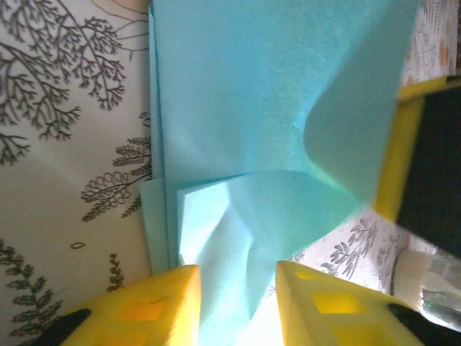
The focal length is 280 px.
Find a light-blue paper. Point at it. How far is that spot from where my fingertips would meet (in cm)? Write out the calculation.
Where the fingertips would meet: at (238, 276), depth ≈ 9.4 cm
Light-blue paper: at (256, 79), depth ≈ 10.2 cm
Ahead = object depth - fingertip depth = 10.2 - 9.4 = 0.8 cm
Right of the fingertips ≈ 0.7 cm
Down from the fingertips ≈ -6.9 cm
Straight-line distance = √(ahead² + right² + down²) = √(0.8² + 0.7² + (-6.9)²) = 7.0 cm
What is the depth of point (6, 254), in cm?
6.2
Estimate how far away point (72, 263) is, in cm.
7.1
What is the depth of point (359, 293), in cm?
6.8
